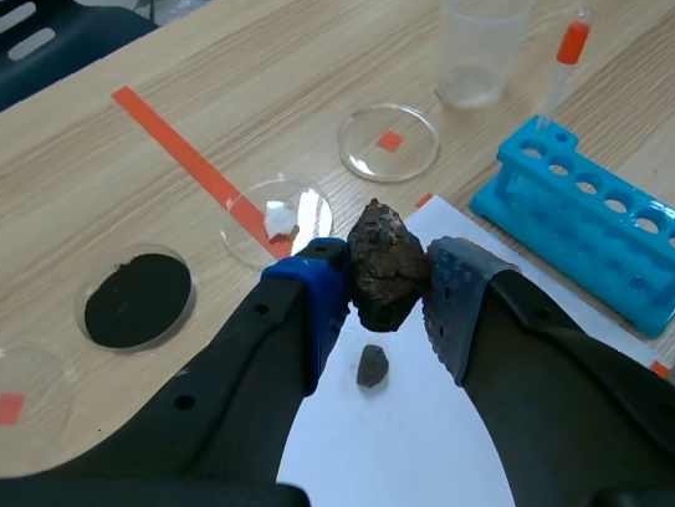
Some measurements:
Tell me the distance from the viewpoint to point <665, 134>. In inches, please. 17.0 inches
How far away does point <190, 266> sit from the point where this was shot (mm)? 385 millimeters
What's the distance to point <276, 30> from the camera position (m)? 0.542 meters
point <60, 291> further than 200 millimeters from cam Yes
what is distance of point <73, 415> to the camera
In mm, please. 326 millimeters
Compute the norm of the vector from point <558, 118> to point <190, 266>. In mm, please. 352 millimeters
